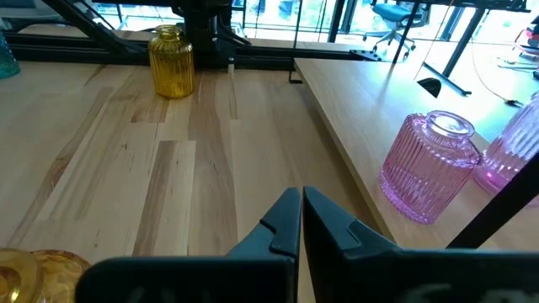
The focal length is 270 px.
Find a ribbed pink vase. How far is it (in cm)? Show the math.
Pixel: (433, 159)
Endpoints: (396, 206), (459, 116)
Size in pixels = sqrt((459 - 396)^2 + (206 - 116)^2) = 110 px
True size ≈ 8.7 cm
Distance from the camera = focal length * true size / size in pixels = 270 * 8.7 / 110 = 21.4 cm
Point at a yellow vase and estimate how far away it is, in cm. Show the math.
Pixel: (169, 46)
Endpoints: (168, 25), (174, 98)
Size in pixels = sqrt((174 - 168)^2 + (98 - 25)^2) = 73 px
True size ≈ 10.1 cm
Distance from the camera = focal length * true size / size in pixels = 270 * 10.1 / 73 = 37.4 cm
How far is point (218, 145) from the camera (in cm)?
34.6
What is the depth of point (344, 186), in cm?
31.6
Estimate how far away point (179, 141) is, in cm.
34.3
